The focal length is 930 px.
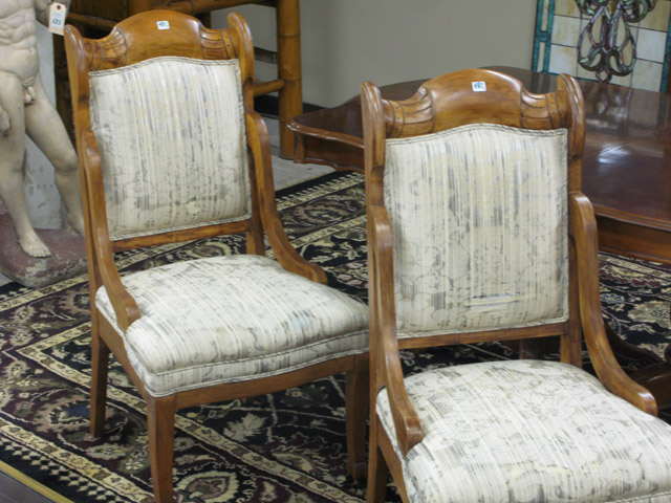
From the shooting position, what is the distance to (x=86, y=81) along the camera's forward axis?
2.20 metres

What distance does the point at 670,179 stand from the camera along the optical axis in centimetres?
223

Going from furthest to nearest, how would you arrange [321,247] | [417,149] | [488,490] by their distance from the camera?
[321,247]
[417,149]
[488,490]

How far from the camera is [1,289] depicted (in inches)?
139

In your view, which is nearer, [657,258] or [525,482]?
[525,482]

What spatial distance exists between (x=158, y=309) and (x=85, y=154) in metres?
0.41

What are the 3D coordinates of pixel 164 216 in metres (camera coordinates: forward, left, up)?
(2.36, 0.44, 0.09)

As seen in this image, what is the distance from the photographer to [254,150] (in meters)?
2.43

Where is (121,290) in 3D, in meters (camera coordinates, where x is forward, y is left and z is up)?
(2.15, 0.50, -0.09)

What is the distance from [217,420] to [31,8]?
5.70 ft

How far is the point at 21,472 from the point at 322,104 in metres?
3.73

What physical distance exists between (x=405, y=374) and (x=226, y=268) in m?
0.81

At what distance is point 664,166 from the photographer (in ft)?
7.65

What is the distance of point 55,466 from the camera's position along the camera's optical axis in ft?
8.02

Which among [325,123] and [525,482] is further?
[325,123]

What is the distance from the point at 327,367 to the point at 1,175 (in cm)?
191

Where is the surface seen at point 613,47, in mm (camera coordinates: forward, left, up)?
(4387, -1319, 967)

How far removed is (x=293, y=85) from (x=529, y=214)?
3.34m

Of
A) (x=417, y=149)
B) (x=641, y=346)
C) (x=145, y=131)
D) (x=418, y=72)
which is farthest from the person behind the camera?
(x=418, y=72)

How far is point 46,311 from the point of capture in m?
3.34

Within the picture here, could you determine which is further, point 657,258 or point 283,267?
point 283,267

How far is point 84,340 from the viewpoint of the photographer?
3127mm

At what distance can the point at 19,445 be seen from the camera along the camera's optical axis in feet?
8.34
